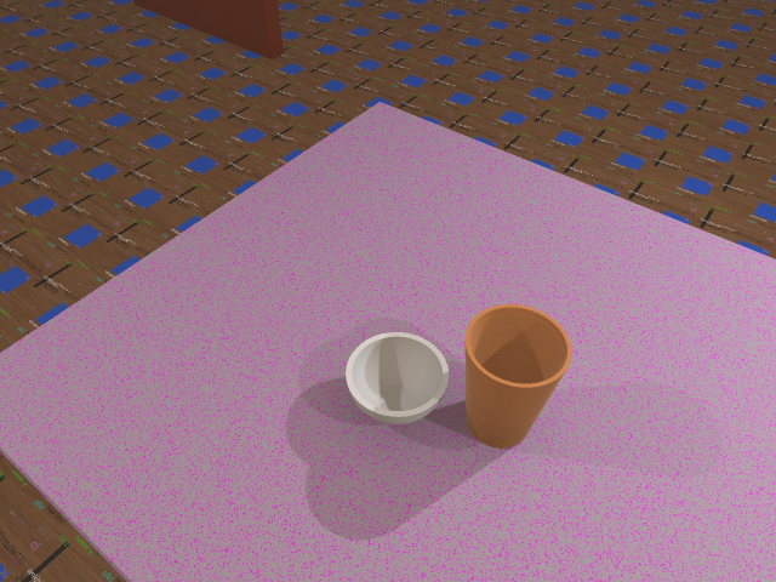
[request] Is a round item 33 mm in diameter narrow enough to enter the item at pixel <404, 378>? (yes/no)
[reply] yes
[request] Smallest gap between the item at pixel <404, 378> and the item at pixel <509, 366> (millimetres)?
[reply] 14
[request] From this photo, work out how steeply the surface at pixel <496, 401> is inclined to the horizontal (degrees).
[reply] 84
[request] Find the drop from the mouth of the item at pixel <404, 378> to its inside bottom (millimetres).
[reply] 39
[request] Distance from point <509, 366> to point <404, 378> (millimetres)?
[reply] 90
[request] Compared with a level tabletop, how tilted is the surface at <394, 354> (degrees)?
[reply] 64
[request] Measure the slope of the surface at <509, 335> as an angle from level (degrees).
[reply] 83
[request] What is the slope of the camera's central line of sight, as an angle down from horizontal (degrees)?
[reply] 47
